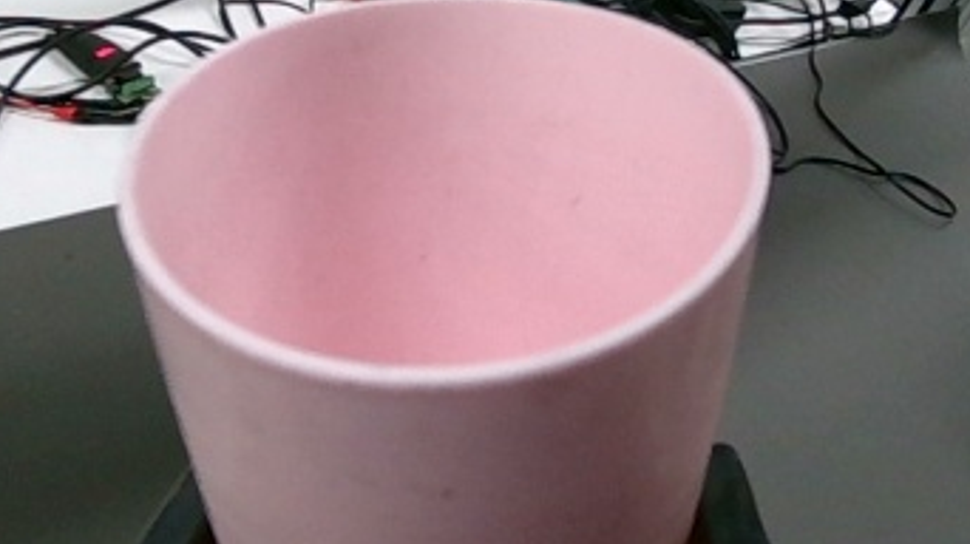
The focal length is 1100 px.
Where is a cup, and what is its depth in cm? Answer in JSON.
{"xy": [438, 233], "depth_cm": 15.6}
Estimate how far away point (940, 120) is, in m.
1.161
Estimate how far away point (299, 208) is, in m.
0.146
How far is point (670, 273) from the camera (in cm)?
13.8
